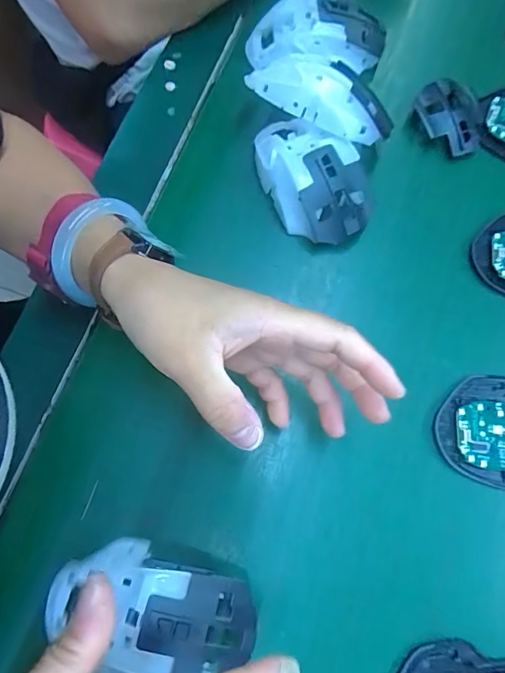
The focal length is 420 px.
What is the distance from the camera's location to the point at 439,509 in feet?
0.913

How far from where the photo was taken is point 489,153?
14.22 inches

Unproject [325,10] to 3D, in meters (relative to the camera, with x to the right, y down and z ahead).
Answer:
(0.059, -0.265, 0.361)

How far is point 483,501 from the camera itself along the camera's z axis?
10.97 inches

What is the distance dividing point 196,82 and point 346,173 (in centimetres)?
16.4

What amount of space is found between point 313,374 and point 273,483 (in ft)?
0.282

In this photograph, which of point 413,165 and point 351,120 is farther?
point 413,165

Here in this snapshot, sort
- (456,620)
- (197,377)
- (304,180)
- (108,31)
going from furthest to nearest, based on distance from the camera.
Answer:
(108,31)
(304,180)
(456,620)
(197,377)

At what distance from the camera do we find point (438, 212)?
35.8 centimetres

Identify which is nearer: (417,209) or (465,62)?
(417,209)

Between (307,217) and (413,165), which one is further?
(413,165)

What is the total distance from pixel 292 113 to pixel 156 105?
141mm

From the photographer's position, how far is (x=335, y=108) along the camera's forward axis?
31.5cm

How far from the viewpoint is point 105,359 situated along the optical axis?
0.303 meters

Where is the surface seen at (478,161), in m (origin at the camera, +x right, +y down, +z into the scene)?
(0.187, -0.144, 0.361)

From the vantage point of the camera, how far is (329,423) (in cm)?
24.4

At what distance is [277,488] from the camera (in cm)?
27.9

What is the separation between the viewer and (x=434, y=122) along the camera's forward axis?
0.355 metres

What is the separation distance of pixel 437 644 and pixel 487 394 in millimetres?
163

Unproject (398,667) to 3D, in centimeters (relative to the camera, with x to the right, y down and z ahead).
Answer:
(8.8, 20.0, 24.5)

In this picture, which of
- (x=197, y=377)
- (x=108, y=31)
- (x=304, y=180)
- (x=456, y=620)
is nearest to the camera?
(x=197, y=377)

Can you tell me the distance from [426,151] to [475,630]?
0.357 meters

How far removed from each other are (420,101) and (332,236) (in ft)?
0.488
